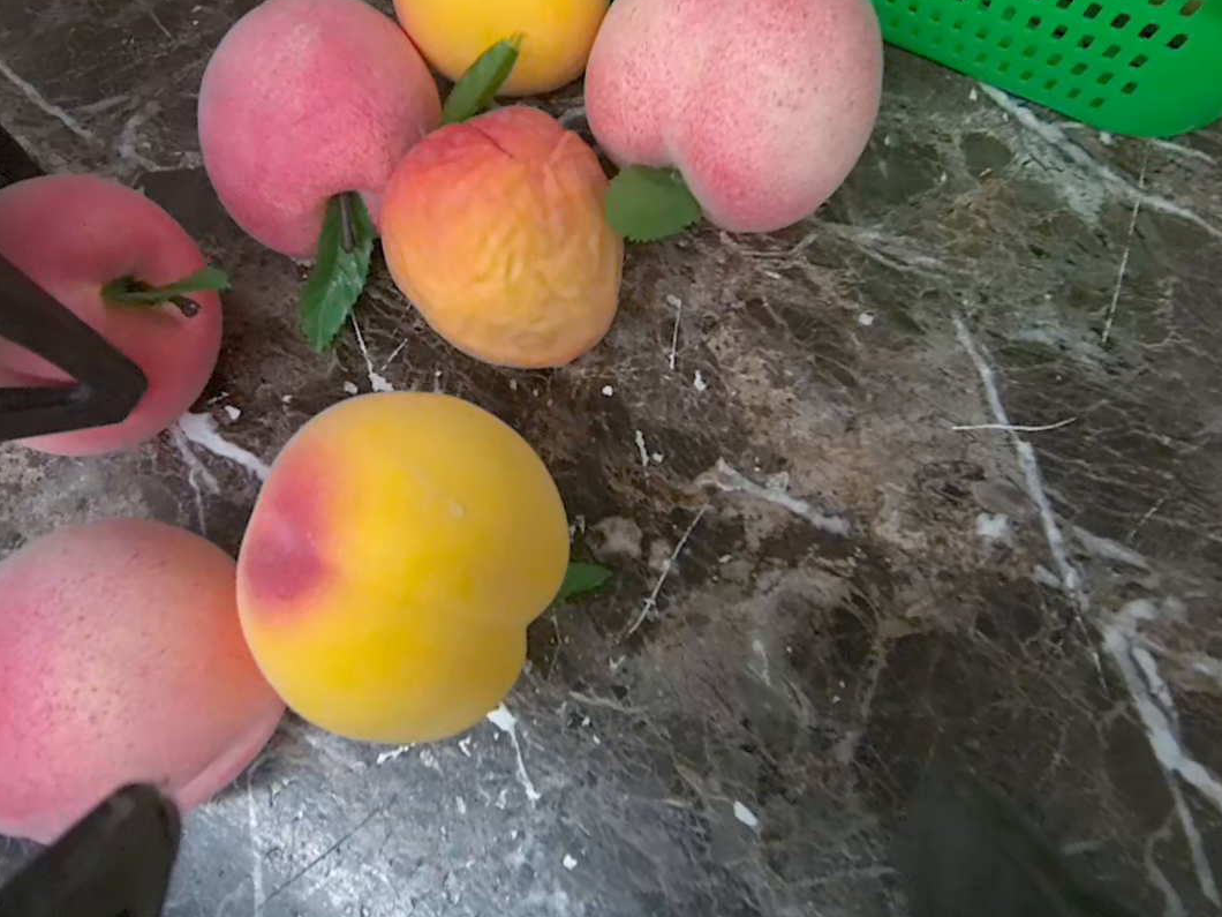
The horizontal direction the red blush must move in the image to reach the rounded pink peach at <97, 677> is left.
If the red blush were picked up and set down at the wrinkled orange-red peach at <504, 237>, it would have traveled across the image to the right.
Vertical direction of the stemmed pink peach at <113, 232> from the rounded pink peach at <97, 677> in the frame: up
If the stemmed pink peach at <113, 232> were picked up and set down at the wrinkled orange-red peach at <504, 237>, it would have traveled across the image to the right.
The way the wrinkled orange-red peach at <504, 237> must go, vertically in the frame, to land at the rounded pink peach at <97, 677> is down.
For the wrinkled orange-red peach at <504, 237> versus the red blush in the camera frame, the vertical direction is up.
